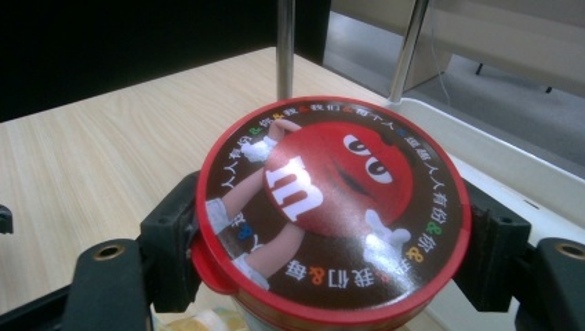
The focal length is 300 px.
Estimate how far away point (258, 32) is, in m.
0.922
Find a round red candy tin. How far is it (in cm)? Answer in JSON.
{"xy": [334, 211], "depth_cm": 7.3}
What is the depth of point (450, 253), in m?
0.068
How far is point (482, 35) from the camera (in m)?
1.366
